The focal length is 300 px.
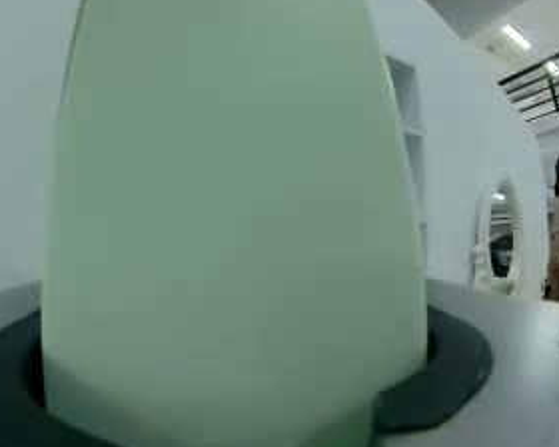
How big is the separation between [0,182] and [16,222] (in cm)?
13.4

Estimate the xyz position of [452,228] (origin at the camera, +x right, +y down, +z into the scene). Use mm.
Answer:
(864, 64, 1507)

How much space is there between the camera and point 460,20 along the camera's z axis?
157.54 inches

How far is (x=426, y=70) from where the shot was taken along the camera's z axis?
1488 millimetres

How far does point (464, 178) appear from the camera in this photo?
1.58 meters

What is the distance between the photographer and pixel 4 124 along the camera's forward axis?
667mm

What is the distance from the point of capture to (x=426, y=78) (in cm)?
147.8

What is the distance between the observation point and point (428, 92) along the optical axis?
58.12 inches

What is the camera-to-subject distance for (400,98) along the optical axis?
1139mm

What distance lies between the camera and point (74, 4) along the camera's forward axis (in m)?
0.71

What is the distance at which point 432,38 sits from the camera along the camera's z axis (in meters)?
1.56

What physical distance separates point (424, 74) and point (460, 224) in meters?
0.81

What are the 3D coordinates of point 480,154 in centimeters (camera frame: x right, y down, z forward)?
(121.2, -33.2, 167.7)

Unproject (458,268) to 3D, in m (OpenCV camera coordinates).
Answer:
(0.897, 0.266, 1.529)
